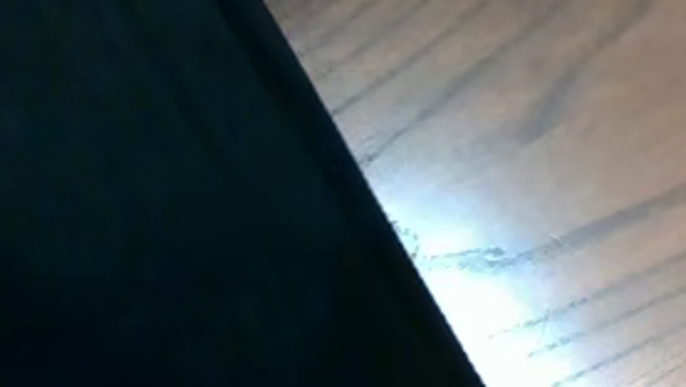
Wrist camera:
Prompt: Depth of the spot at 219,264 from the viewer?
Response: Approximately 21.8 cm

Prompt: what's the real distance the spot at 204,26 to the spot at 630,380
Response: Approximately 17.8 cm

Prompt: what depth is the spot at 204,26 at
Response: Approximately 20.1 cm

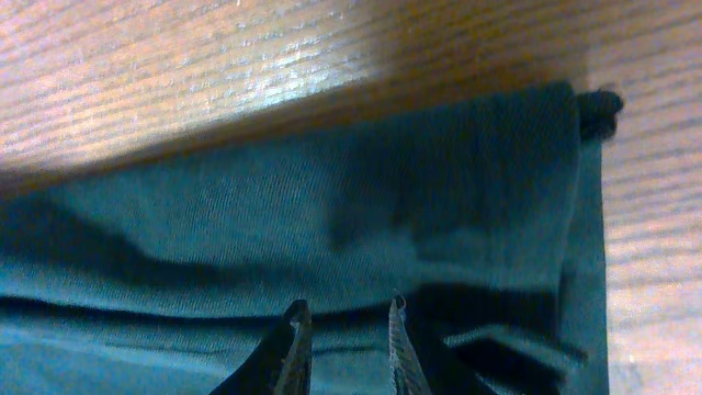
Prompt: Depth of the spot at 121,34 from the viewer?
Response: Approximately 10.6 cm

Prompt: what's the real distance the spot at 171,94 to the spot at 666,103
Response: Approximately 13.7 cm

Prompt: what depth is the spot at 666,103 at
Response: Approximately 8.7 cm

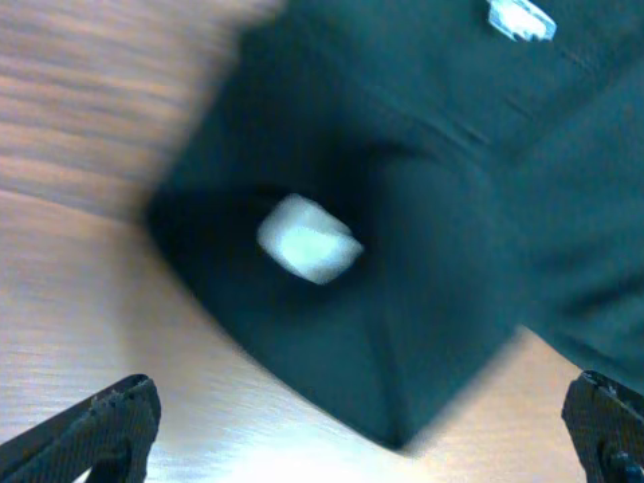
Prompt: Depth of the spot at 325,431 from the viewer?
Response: Approximately 18.4 cm

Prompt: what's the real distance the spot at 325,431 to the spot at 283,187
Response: Approximately 10.8 cm

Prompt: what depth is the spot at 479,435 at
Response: Approximately 19.7 cm

